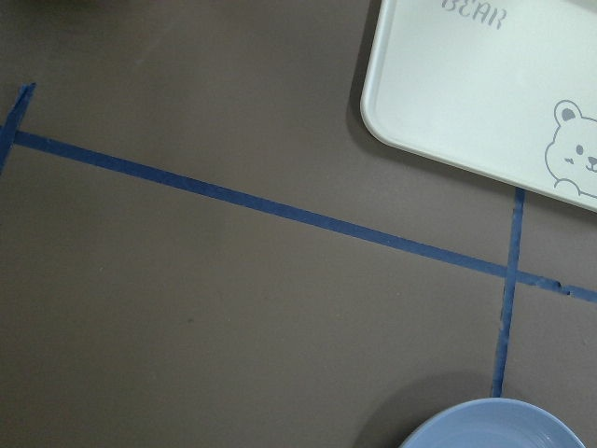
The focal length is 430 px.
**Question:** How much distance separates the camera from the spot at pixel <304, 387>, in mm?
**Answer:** 315

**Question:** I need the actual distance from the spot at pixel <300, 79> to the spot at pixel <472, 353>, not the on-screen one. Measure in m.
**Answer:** 0.260

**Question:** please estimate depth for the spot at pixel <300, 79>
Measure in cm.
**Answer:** 35.1

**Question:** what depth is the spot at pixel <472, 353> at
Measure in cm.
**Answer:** 34.9

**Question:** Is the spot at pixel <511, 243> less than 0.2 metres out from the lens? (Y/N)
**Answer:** N

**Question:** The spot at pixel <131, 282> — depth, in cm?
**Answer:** 29.9

